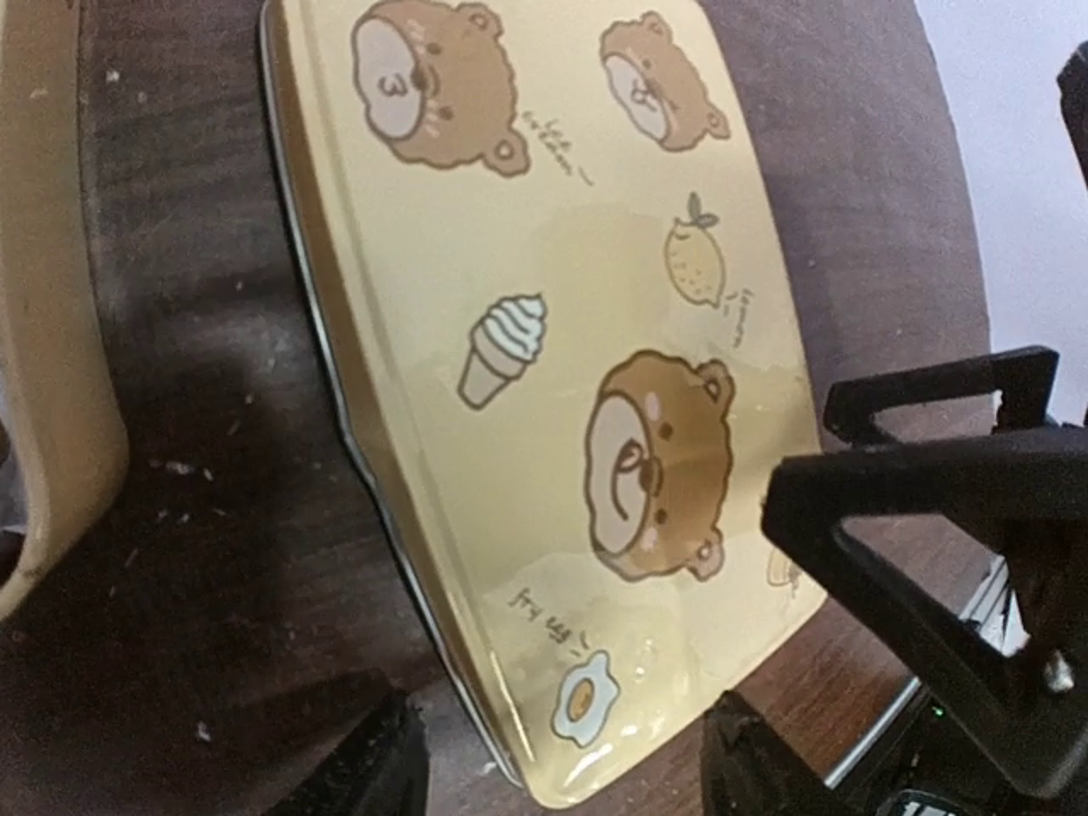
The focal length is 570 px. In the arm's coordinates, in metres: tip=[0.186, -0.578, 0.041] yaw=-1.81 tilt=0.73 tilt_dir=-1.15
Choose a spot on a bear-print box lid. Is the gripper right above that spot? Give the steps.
Bear-print box lid: pixel (538, 238)
Going straight down, the gripper lands at: (523, 693)
Offset right in the picture ≈ 0.002 m
Offset up in the picture ≈ 0.088 m
Picture right, in the arm's axes = (cos(yaw), sin(yaw)) = (cos(-1.81), sin(-1.81)) = (-0.237, -0.972)
Picture up, in the arm's axes = (-sin(yaw), cos(yaw)) = (0.972, -0.237)
Move = offset right × picture right + offset up × picture up = 0.002 × (-0.237, -0.972) + 0.088 × (0.972, -0.237) = (0.085, -0.023) m
Target = tip + move = (0.186, -0.578) + (0.085, -0.023) = (0.271, -0.601) m
Distance to move = √(0.085² + (-0.023)²) = 0.088 m
Lined up (within 0.02 m)? 0.088 ≥ 0.02, so no
